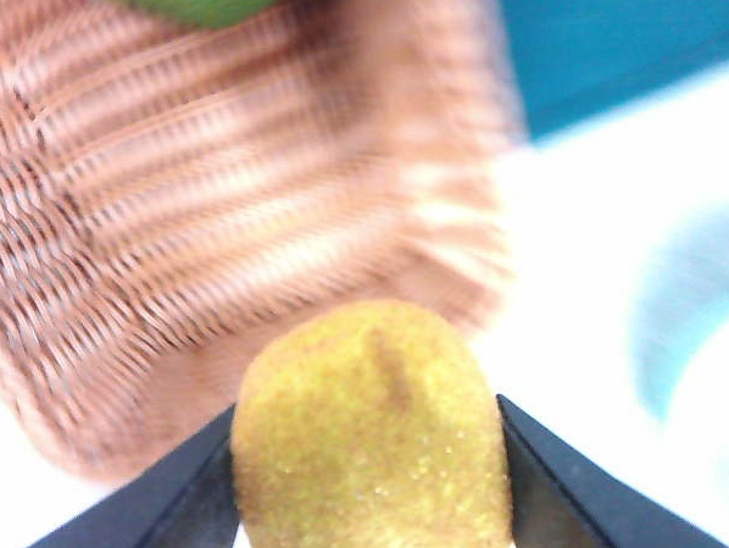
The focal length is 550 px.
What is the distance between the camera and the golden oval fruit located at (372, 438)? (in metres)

0.091 meters.

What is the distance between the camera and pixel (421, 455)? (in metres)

0.091 meters.

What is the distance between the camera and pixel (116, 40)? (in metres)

0.228 meters.

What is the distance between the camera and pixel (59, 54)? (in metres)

0.228 meters.

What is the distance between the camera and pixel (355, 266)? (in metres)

0.261 meters.

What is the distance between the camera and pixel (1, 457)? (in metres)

0.276 meters.

